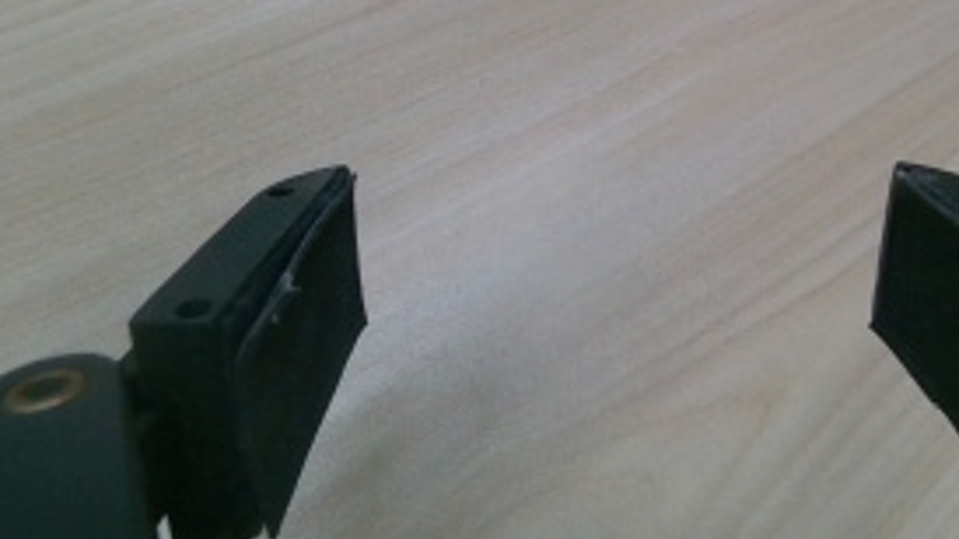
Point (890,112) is 0.0 cm above the table.
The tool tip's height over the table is 4.4 cm.
